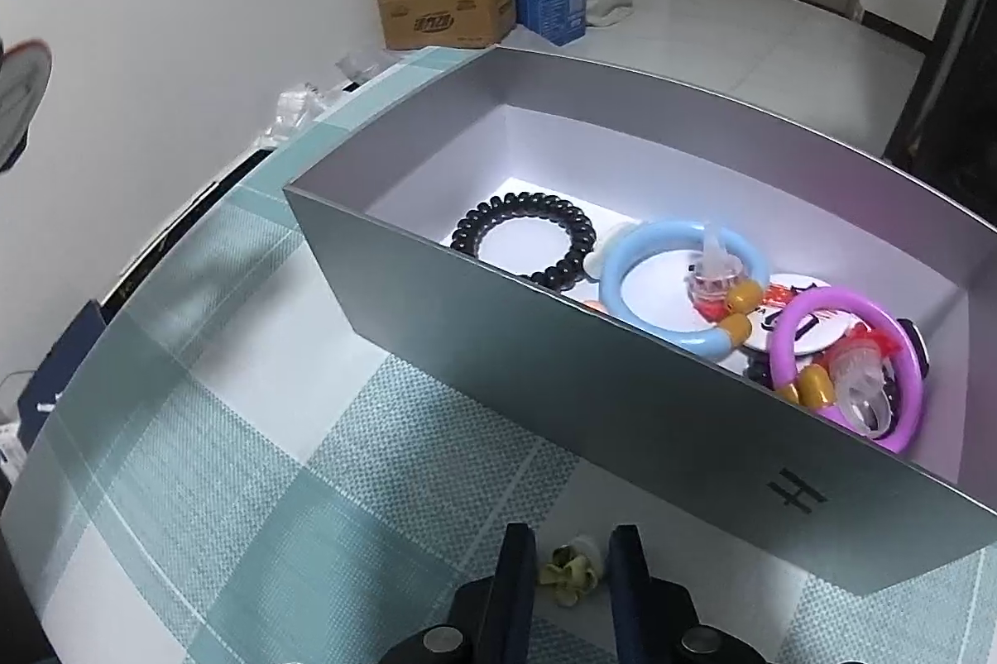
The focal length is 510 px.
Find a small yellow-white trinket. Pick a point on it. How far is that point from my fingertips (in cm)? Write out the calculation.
Where the fingertips would meet: pixel (578, 549), depth ~ 12.9 cm
Small yellow-white trinket: pixel (573, 568), depth ~ 11.8 cm
Forward = object depth - fingertip depth = 11.8 - 12.9 = -1.1 cm
Right of the fingertips ~ -0.1 cm
Down from the fingertips ~ 0.2 cm
Straight-line distance = sqrt(forward**2 + right**2 + down**2) = sqrt((-1.1)**2 + (-0.1)**2 + 0.2**2) = 1.1 cm
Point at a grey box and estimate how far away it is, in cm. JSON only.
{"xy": [644, 415], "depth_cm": 10.2}
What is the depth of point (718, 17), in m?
1.29
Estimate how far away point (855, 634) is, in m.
0.11
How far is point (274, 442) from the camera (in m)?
0.14
